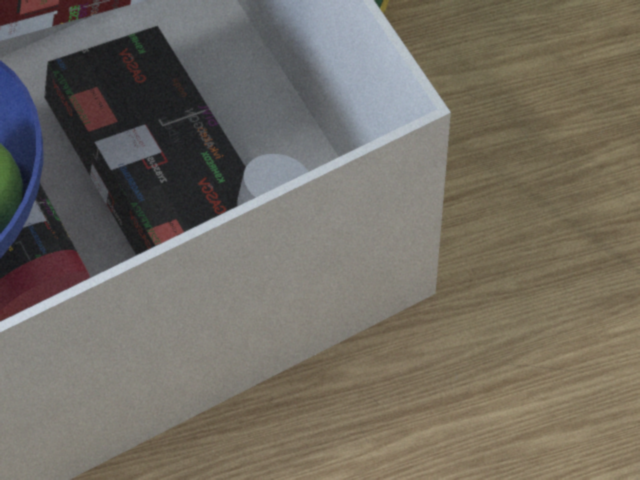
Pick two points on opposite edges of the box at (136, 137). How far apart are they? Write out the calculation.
Physical size ≈ 8.7 cm
Endpoints: (85, 167), (202, 99)
Apparent size = √((202 - 85)² + (167 - 99)²) = 135 px
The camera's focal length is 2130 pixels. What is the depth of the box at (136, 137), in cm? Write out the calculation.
Depth = focal length × physical size / apparent size = 2130 × 8.7 / 135 = 137.3 cm
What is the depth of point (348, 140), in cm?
135.4
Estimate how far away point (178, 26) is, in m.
1.444
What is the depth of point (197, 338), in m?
1.224
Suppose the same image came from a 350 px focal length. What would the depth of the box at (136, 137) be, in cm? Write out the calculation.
Depth = focal length × physical size / apparent size = 350 × 8.7 / 135 = 22.6 cm
